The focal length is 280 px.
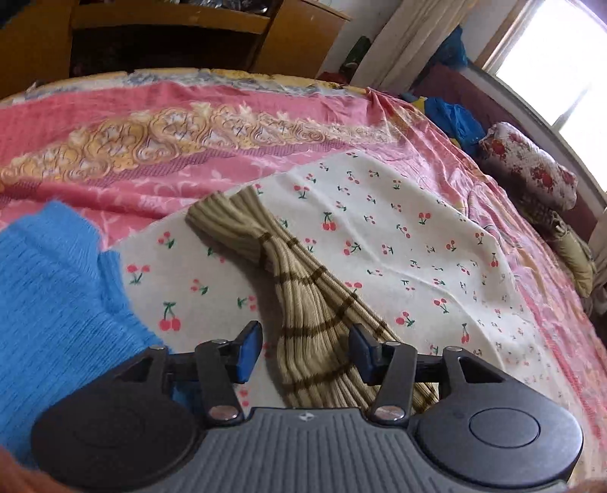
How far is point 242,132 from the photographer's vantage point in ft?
0.895

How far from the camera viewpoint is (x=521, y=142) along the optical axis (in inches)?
40.31

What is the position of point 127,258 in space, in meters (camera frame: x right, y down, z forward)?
(-0.107, -0.003, 0.145)

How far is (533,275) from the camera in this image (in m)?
0.431

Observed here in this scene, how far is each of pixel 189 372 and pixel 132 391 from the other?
0.028 meters

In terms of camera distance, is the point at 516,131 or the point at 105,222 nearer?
the point at 105,222

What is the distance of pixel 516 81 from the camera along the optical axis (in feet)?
4.350

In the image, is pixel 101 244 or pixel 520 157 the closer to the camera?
pixel 101 244

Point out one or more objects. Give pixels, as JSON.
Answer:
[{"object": "blue knit", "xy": [57, 288]}]

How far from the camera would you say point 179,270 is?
159 millimetres

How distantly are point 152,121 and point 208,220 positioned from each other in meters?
0.144

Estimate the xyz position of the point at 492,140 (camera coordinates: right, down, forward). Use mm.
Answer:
(935, -620, 1097)

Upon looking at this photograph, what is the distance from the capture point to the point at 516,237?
0.516 m

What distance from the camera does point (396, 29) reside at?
132.1 centimetres

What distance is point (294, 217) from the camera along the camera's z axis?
0.225 metres

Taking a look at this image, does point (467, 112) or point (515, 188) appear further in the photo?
point (467, 112)

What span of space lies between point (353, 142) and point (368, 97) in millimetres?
398

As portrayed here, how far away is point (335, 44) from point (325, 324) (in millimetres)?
2059
